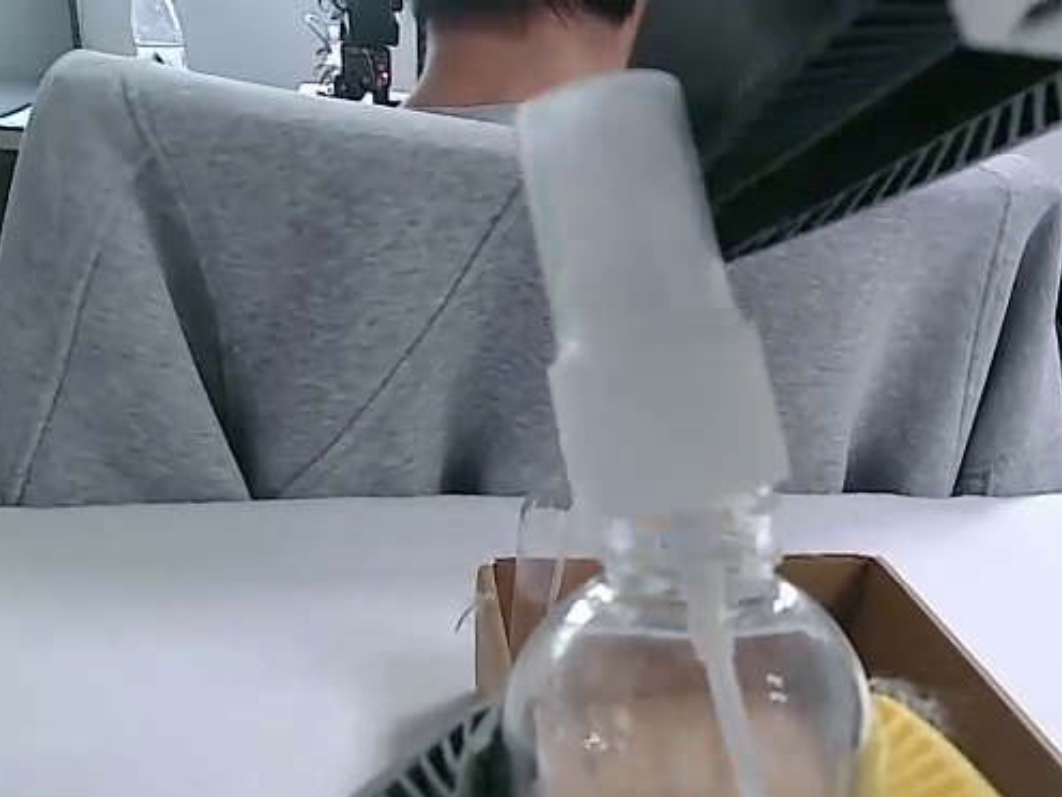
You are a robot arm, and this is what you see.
| gripper opening for the white nozzle seen at 666,416 | 18 millimeters |
| further back: the bottle seen at 686,712 or the box seen at 857,579 | the box |
| the white nozzle seen at 666,416 maximum length | 44 millimeters |
| distance from camera to the white nozzle seen at 666,416 | 97 millimeters |
